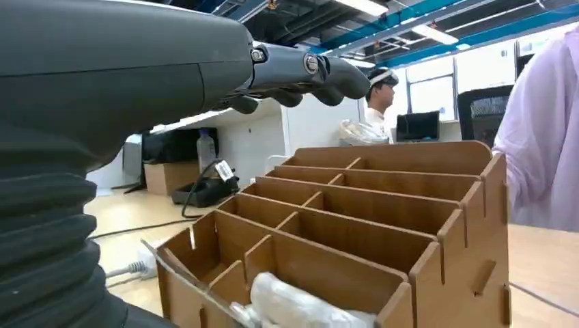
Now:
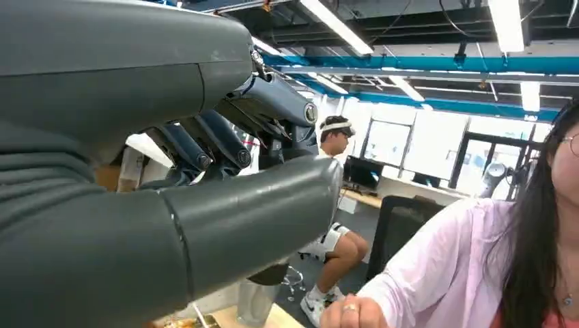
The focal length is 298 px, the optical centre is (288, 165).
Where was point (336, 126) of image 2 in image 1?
[377, 80]
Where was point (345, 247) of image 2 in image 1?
hidden
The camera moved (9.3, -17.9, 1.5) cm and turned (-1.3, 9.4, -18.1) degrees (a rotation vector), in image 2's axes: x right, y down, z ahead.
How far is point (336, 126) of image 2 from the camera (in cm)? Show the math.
Same point in image 1: (377, 80)
Lens distortion: small
With the camera's turn undone = (377, 80) rotated by (1.3, -9.4, 18.1) degrees = (349, 100)
Parallax in y = 100 - 126 = -26 px
Pixels from centre = 100 - 165 = -65 px
Depth = (focal length · move down - pixels from centre · move ahead) / parallax = (298 · (-17.9) - (-65) · 1.5) / (-26) = (-5334.2 - (-97.5)) / (-26) = -5236.7 / (-26) = 201.4 cm
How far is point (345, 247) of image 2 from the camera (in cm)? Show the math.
Same point in image 1: hidden, so can't triangulate
Depth ≈ 194.4 cm
